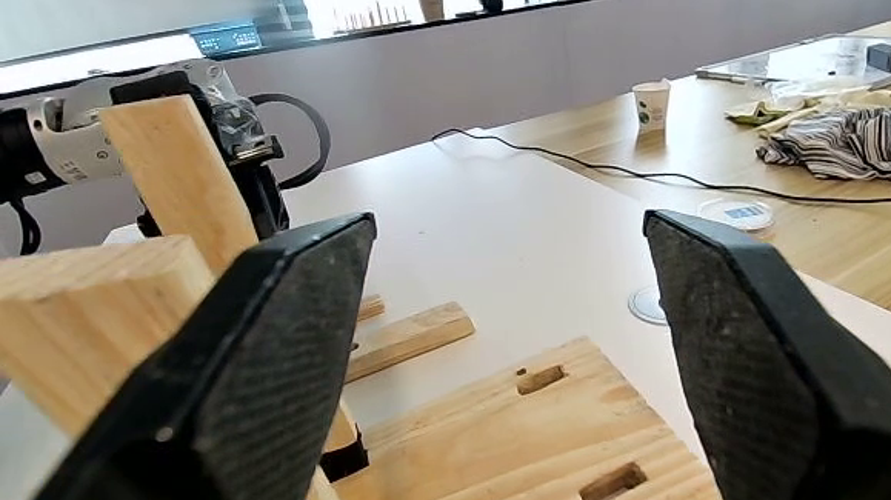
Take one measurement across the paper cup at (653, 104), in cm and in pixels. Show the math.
Actual span ≈ 9.3 cm
Edges: (651, 81), (656, 129)
Apparent span = √((656 - 651)² + (129 - 81)²) = 48 px
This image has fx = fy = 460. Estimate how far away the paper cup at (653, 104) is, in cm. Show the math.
Distance = focal length × actual span / apparent span = 460 × 9.3 / 48 = 89.1 cm
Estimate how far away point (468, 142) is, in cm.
101.4
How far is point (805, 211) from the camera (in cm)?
56.6
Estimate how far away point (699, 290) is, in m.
0.077
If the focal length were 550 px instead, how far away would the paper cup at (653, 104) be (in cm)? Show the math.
Distance = focal length × actual span / apparent span = 550 × 9.3 / 48 = 106.6 cm
